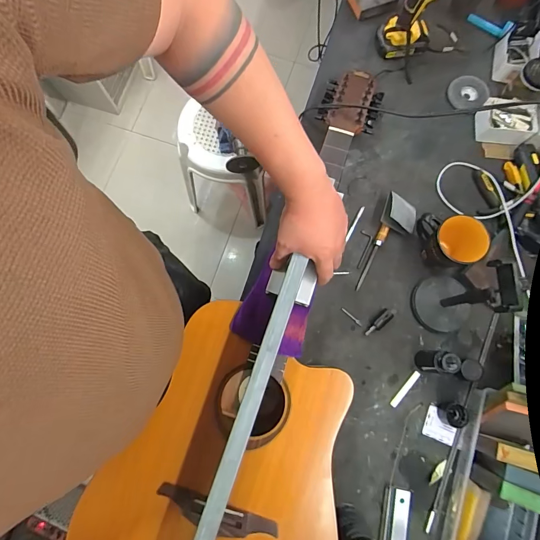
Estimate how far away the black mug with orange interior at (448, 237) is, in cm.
63.6
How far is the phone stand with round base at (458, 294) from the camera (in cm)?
56.1
